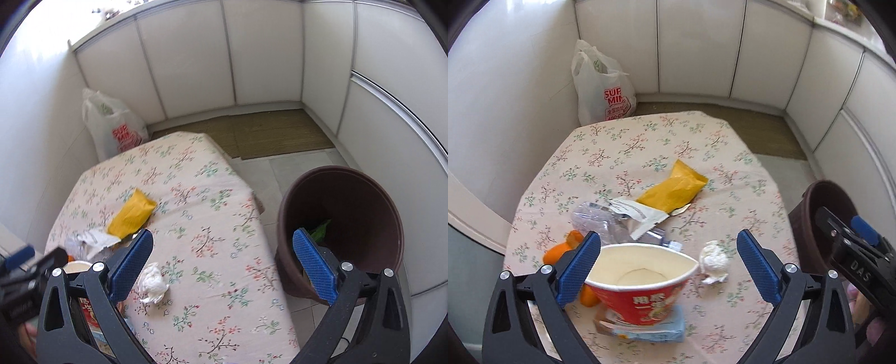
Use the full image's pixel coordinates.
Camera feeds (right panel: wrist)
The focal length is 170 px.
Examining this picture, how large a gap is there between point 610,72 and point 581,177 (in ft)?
1.871

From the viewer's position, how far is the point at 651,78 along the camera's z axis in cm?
78.1

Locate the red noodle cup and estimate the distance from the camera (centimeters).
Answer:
(641, 291), 14.4 centimeters

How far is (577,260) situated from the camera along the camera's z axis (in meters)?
0.075

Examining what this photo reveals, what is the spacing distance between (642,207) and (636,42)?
79.9 cm

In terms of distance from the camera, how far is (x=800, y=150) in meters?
0.764

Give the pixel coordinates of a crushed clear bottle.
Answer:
(604, 221)

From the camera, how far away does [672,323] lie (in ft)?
0.551

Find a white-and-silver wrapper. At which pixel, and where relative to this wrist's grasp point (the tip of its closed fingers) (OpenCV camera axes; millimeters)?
[638, 216], offset (-42, 8, 107)

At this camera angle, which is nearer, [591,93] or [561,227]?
[561,227]

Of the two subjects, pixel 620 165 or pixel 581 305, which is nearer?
pixel 581 305

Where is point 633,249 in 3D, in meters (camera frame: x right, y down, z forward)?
(-0.042, 0.075, 0.190)

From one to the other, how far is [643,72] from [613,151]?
62.5 centimetres

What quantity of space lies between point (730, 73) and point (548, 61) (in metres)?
0.857

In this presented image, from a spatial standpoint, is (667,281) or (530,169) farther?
(530,169)

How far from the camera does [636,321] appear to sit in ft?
0.532

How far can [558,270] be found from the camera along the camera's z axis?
0.212 ft

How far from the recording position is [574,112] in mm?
696

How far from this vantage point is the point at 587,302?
0.626 feet

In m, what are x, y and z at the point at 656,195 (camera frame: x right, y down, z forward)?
(-0.021, 0.017, 0.293)

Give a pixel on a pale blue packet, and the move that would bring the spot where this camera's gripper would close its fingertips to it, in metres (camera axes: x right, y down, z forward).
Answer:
(655,332), offset (-0.016, 0.145, 0.023)
